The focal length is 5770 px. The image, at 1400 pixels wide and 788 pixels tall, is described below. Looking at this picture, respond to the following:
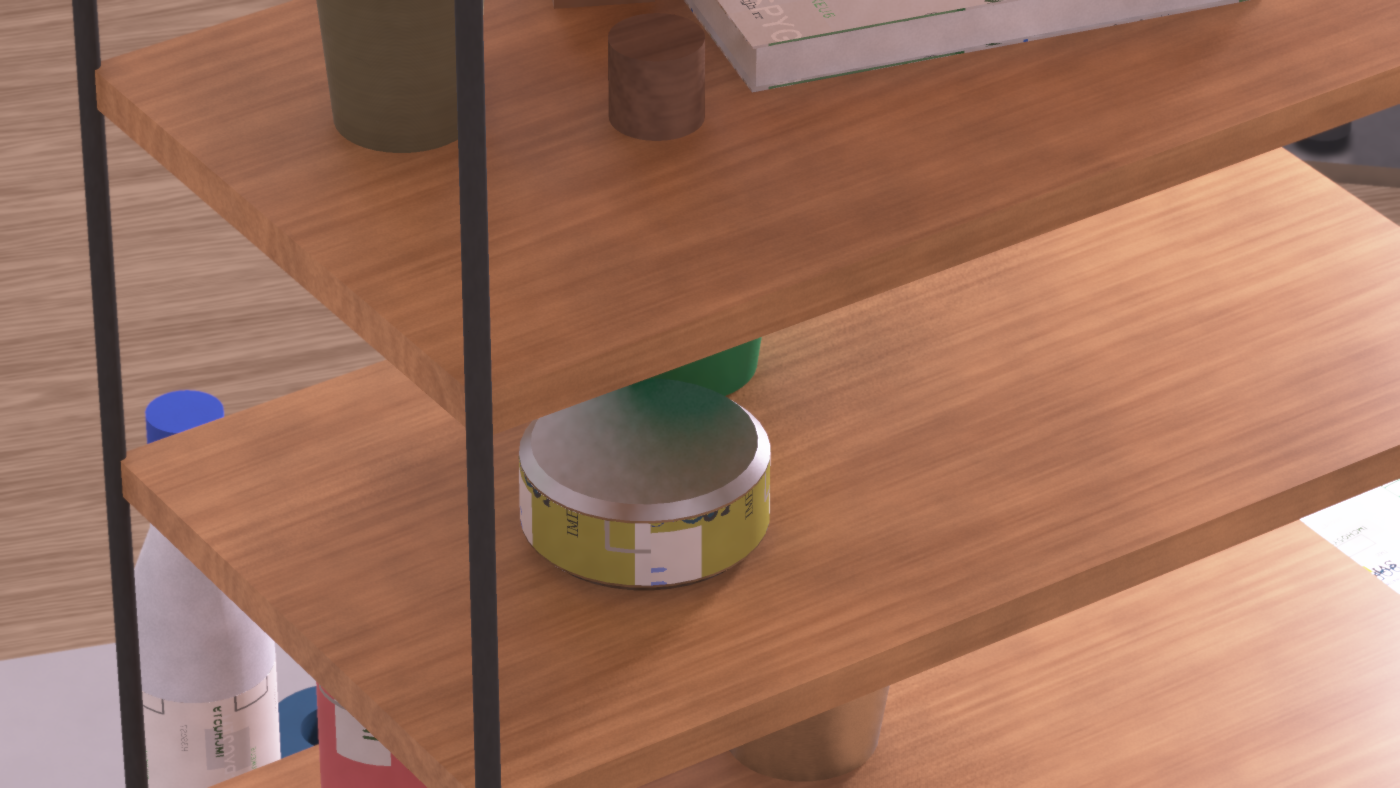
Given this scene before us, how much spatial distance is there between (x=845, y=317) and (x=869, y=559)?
15.3 cm

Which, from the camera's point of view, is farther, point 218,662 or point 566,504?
point 218,662

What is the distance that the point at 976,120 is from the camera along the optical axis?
6.192ft

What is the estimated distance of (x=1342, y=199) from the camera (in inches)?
84.51

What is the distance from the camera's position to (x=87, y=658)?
2464 millimetres

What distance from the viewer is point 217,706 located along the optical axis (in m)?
2.246

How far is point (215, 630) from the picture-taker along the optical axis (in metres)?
2.230

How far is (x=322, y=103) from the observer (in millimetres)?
1897

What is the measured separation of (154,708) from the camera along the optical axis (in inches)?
88.58

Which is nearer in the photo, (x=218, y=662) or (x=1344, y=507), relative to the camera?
(x=218, y=662)

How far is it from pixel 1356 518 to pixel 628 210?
739 millimetres

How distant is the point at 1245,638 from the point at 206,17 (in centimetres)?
239.8

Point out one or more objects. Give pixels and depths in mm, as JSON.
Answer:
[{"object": "cylinder", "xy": [656, 76], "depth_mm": 1863}]

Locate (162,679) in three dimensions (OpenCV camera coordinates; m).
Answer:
(-0.209, 0.111, 2.240)

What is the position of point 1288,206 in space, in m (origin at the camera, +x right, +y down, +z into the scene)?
(0.219, -0.070, 2.142)

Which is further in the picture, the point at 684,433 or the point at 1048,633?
the point at 1048,633

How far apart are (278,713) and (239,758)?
136mm

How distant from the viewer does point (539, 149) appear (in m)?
1.872
